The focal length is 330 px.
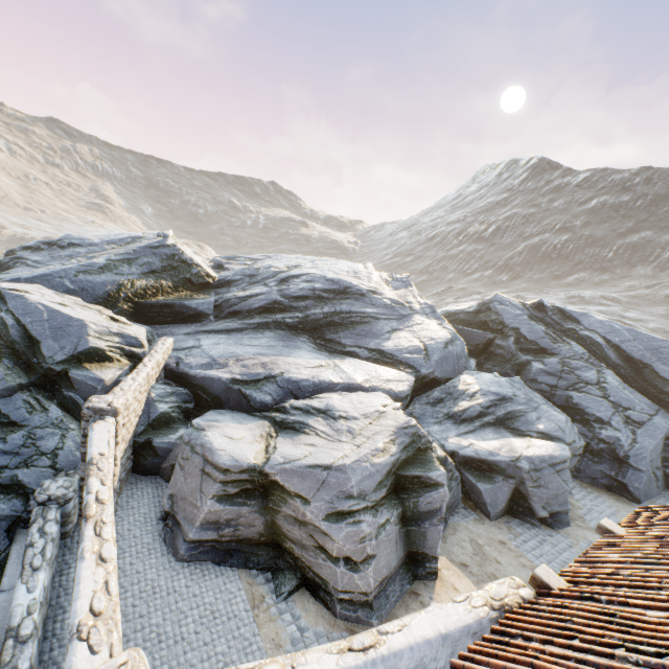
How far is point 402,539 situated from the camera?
8.41 metres

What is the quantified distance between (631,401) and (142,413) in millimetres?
21438

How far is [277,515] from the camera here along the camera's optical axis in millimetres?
7902

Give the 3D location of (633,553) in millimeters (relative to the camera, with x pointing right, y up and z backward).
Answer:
(5347, -3910, -5973)

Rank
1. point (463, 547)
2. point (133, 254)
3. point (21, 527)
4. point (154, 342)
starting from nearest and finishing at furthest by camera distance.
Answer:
point (21, 527) → point (463, 547) → point (154, 342) → point (133, 254)

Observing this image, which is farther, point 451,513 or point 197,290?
point 197,290

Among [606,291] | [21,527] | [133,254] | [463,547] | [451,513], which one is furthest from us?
[606,291]

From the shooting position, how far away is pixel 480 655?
4.24m

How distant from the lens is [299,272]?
19531mm

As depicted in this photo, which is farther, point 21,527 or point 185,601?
point 21,527

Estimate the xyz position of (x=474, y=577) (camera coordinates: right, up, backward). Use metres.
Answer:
(3.78, -6.58, -9.05)

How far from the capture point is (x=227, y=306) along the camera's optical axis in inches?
668

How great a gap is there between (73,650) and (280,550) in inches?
208

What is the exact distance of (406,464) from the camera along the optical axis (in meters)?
9.04

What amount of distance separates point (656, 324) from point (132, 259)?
62764 mm

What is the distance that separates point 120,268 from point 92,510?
12.4 metres

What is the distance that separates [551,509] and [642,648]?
971 cm

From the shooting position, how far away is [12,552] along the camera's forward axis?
286 inches

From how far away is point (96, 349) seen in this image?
1040cm

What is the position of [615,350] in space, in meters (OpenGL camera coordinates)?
(16.18, -0.93, -19.28)

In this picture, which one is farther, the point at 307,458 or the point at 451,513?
the point at 451,513

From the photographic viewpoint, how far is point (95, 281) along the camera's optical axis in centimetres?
1365

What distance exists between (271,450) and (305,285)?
10.8 m
